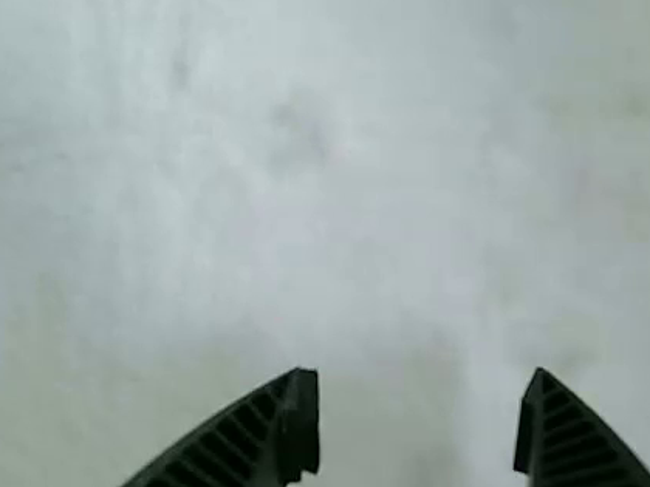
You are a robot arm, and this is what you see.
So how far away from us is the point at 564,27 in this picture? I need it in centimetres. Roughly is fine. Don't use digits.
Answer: seventeen centimetres
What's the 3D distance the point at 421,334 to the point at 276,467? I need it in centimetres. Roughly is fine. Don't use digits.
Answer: five centimetres
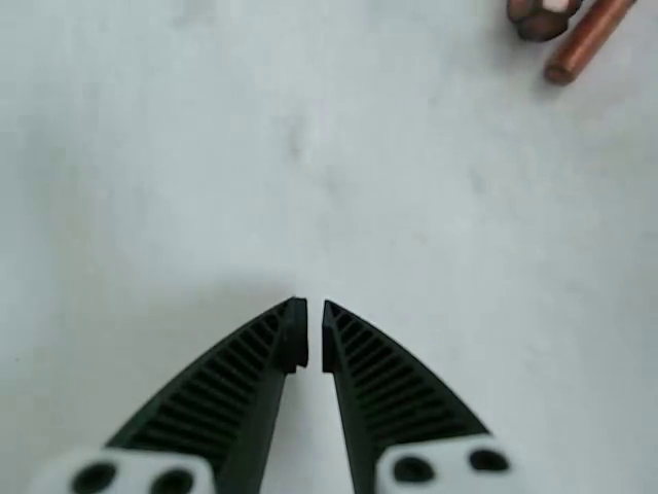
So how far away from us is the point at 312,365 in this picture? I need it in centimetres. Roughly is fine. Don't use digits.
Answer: fourteen centimetres
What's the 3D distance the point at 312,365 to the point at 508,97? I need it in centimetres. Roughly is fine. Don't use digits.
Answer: eleven centimetres
